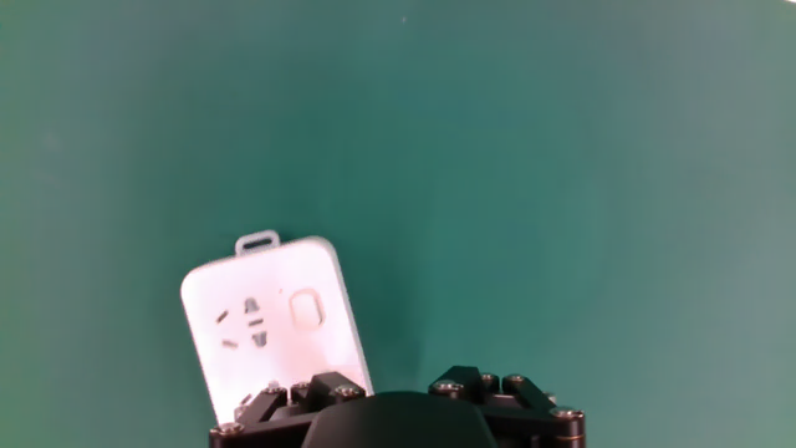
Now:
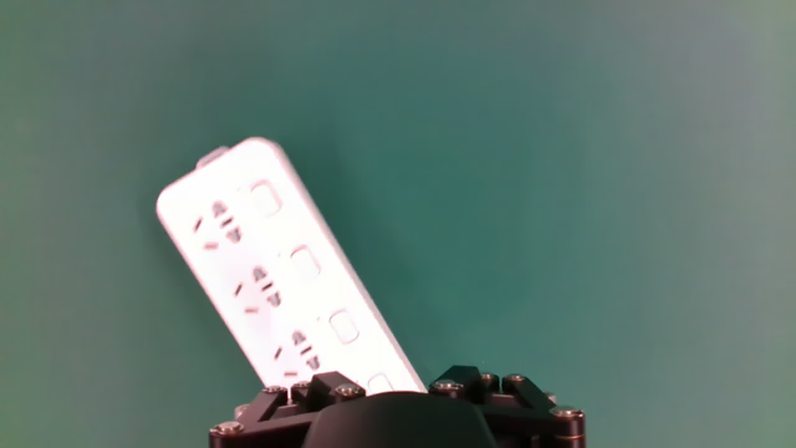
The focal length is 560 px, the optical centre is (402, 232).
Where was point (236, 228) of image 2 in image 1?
[263, 333]
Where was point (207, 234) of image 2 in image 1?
[229, 330]
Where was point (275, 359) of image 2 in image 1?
out of view
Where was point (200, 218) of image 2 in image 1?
[226, 311]
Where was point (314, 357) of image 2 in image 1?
out of view
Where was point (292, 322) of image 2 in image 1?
out of view
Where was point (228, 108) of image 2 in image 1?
[290, 187]
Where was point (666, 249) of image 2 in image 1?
out of view
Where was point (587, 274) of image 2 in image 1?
out of view
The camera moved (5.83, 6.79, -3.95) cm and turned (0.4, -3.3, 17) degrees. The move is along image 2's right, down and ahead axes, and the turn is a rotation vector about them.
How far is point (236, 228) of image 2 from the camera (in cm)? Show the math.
Same point in image 1: (263, 333)
Lens distortion: small
With the camera's turn undone = (263, 333) rotated by (-0.4, 3.3, -17) degrees = (332, 367)
Shift in y = 367 − 228 = 139 px
Pixels from centre = 367 − 232 = 135 px
Depth = (focal length × move down − pixels from centre × move ahead) ÷ shift = (560 × 6.79 − 135 × (-3.95)) ÷ 139 = (3802.4 − (-533.25)) ÷ 139 = 4335.65 ÷ 139 = 31.2 cm
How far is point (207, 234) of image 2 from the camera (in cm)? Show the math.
Same point in image 1: (229, 330)
Lens distortion: small
With the camera's turn undone = (229, 330) rotated by (-0.4, 3.3, -17) degrees = (299, 374)
Shift in y = 374 − 234 = 140 px
Pixels from centre = 374 − 232 = 142 px
Depth = (focal length × move down − pixels from centre × move ahead) ÷ shift = (560 × 6.79 − 142 × (-3.95)) ÷ 140 = (3802.4 − (-560.9)) ÷ 140 = 4363.3 ÷ 140 = 31.2 cm
